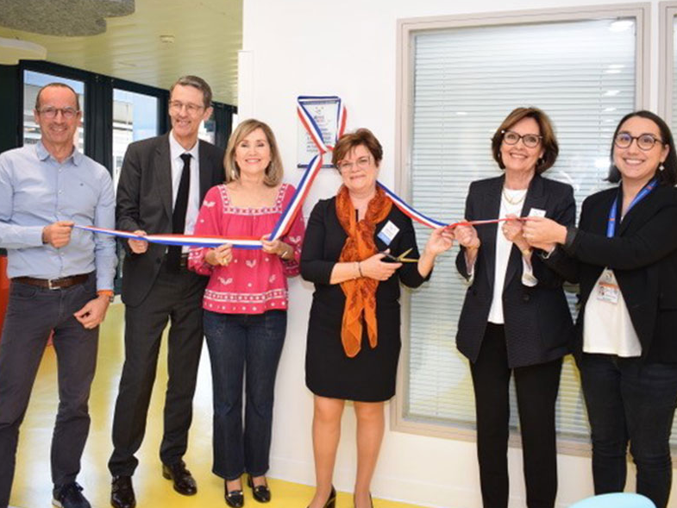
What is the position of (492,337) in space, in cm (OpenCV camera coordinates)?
(66, 36, 263)

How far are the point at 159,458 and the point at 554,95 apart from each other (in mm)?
2982

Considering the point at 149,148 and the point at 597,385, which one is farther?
the point at 149,148

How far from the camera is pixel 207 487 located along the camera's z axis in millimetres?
3298

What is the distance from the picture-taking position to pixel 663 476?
2348mm

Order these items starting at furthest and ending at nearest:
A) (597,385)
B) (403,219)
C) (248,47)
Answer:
(248,47) → (403,219) → (597,385)

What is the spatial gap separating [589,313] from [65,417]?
2411mm

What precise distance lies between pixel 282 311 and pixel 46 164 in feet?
4.23

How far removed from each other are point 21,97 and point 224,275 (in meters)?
6.67

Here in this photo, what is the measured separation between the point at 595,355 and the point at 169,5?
4993 millimetres

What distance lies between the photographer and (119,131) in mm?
9730

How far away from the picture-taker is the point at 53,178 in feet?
9.15

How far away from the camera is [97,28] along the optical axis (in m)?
5.46

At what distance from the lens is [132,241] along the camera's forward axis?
2.98 m

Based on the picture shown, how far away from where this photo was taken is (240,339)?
3.02m

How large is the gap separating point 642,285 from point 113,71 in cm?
837

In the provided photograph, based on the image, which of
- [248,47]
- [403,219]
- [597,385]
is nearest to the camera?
[597,385]

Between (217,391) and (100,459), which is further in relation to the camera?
(100,459)

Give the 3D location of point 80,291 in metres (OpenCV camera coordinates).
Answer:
(-1.19, 0.17, 2.84)

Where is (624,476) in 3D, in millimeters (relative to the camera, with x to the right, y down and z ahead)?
(1155, 898, 2475)

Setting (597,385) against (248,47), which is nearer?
(597,385)

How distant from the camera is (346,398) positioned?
9.28 ft

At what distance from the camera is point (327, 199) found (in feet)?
9.86
